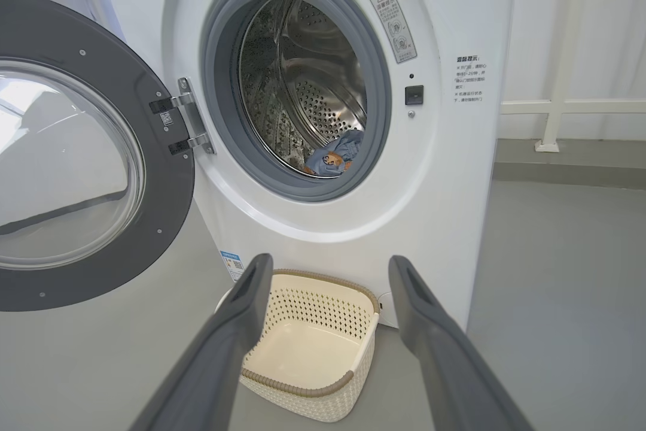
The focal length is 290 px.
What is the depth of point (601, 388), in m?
0.421
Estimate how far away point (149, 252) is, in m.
0.519
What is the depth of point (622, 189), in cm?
86.3
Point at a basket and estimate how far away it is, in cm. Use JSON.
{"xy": [310, 358], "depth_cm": 56.7}
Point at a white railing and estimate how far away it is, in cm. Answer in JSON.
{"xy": [557, 106], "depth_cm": 86.5}
